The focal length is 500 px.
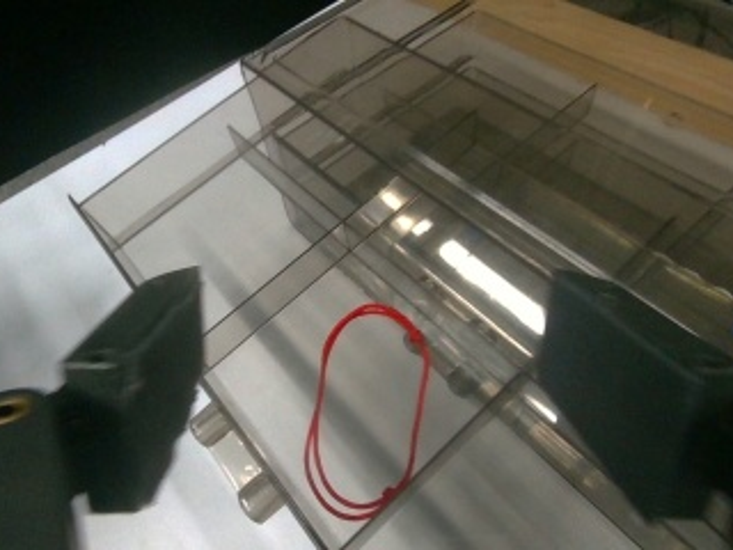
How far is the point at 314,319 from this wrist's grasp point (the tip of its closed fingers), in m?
0.132

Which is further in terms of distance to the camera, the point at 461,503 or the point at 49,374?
the point at 49,374

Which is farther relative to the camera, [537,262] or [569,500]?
[569,500]

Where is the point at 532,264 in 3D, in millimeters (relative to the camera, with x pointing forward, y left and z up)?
(129, -41, 3)

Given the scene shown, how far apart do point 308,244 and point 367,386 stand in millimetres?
86

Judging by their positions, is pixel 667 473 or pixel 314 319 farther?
pixel 314 319

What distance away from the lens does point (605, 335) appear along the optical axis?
8.2 centimetres

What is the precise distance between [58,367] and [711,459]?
0.266m

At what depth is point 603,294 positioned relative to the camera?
0.088 meters

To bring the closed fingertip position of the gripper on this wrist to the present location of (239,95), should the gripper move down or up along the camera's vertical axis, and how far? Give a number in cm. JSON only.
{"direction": "up", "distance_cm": 7.7}

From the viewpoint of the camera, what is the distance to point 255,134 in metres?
0.207

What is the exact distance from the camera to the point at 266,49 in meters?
0.193

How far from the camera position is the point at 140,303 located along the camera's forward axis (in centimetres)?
8.3

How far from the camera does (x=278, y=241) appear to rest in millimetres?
270

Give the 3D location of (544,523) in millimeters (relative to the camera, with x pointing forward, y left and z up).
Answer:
(188, -65, -91)

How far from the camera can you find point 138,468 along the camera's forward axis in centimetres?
6.9

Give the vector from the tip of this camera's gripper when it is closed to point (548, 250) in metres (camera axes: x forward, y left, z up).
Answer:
(0.017, -0.047, 0.013)

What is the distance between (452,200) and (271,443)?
13.2cm

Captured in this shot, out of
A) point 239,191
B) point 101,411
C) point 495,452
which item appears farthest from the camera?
point 239,191

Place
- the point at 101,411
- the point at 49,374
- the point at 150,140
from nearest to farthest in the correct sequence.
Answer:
the point at 101,411
the point at 49,374
the point at 150,140

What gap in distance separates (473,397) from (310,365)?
0.238 feet

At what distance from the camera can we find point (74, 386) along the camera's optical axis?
6.5 centimetres

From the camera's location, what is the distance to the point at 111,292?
0.858 feet

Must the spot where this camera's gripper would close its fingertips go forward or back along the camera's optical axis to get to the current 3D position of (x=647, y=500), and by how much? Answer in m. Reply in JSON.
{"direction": "back", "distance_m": 0.040}

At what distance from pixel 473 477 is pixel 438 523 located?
2.2 cm

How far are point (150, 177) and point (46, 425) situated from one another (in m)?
0.144

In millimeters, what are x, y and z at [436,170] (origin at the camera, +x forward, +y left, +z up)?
(150, -20, 31)
